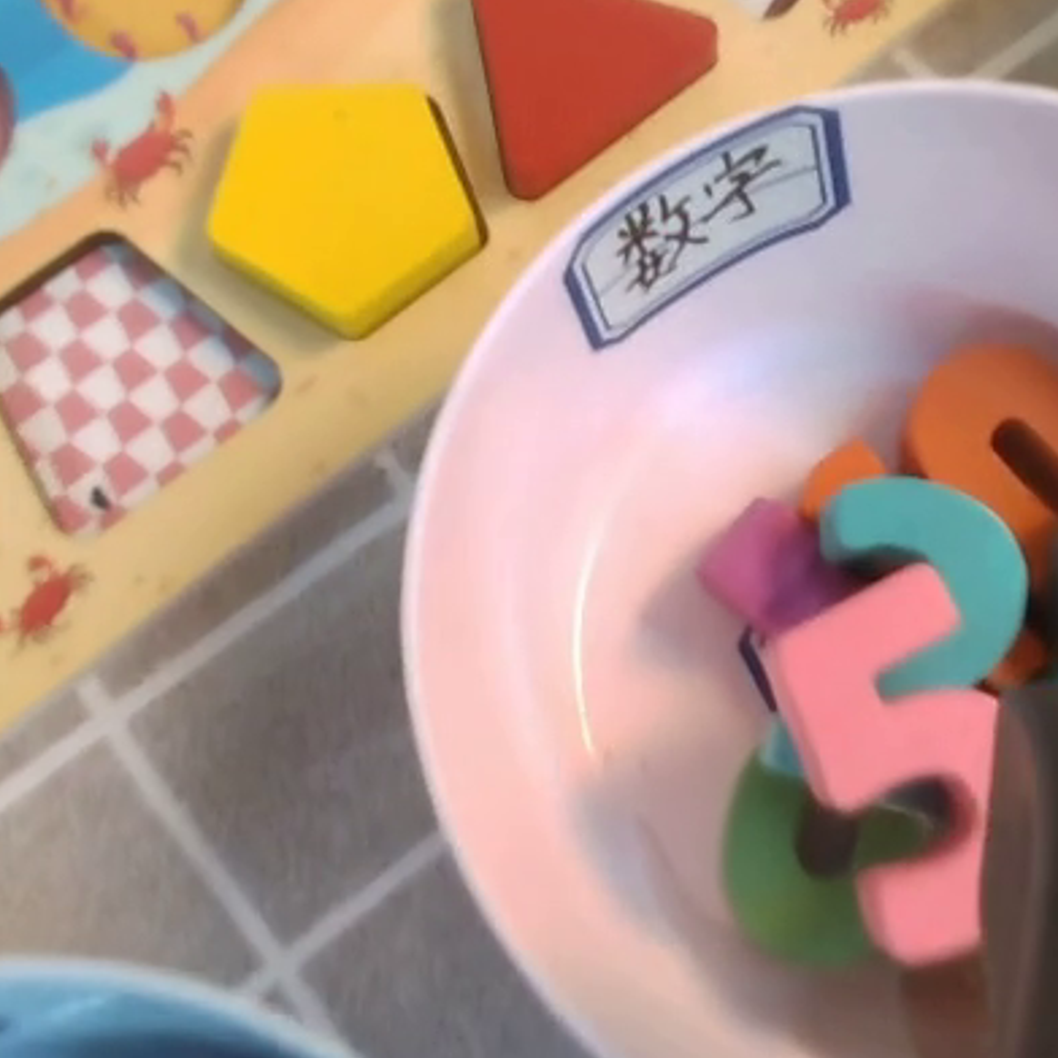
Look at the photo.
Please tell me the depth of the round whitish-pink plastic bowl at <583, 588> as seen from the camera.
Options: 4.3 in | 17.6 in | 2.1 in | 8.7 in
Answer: 8.7 in
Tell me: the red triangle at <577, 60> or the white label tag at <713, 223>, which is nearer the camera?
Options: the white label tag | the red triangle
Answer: the white label tag
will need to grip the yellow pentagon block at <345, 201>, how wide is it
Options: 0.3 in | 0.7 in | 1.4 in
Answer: 1.4 in
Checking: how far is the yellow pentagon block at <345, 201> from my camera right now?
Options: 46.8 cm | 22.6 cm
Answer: 22.6 cm
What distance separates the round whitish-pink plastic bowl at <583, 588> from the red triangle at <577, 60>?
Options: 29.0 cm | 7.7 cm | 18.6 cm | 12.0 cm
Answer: 7.7 cm
